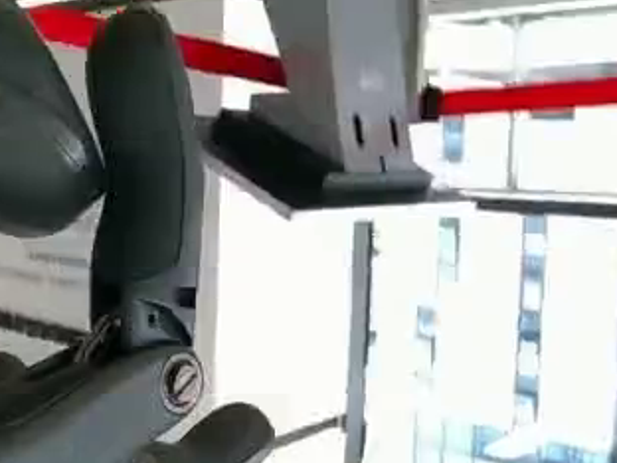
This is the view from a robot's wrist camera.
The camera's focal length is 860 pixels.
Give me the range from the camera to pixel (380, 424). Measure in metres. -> 4.23 meters
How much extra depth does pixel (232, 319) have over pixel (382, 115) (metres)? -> 1.94 meters
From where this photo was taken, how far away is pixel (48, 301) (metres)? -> 3.64 meters
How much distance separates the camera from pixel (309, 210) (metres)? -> 1.15 meters
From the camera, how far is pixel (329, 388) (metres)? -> 3.93 meters
